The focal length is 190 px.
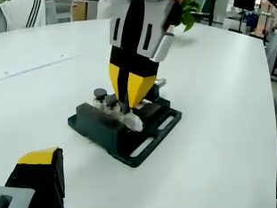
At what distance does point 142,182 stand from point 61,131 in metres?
0.142

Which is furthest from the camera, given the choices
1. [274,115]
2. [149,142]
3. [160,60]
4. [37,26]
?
[37,26]

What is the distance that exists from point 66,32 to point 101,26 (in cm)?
28.6

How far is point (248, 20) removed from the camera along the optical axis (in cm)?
350.2

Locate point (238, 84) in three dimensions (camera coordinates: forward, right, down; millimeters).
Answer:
(485, 284, -50)

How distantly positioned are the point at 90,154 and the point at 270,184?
0.818 feet

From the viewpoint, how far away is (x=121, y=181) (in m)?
0.213

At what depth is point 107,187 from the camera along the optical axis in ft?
0.668

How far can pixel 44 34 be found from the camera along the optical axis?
79.5 centimetres

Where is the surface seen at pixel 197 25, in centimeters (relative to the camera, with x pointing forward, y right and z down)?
(149.3, 50.8, -68.3)

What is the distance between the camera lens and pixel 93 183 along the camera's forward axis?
0.673 feet

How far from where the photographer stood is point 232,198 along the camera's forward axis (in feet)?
0.623

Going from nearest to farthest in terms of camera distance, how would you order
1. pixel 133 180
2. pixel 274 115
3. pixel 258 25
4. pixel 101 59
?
1. pixel 133 180
2. pixel 274 115
3. pixel 101 59
4. pixel 258 25

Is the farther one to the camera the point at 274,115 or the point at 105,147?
the point at 274,115

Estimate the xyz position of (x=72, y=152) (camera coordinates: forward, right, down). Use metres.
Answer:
(0.242, -0.091, 0.067)

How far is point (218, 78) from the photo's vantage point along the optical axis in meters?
0.516

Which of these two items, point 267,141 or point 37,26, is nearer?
point 267,141

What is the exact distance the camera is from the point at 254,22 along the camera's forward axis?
3.467 m

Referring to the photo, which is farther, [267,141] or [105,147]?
[267,141]

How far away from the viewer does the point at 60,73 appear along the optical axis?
1.457ft

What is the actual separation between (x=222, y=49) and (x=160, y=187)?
81.4 cm

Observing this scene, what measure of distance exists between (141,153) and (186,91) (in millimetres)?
231

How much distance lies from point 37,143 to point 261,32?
493.9 centimetres
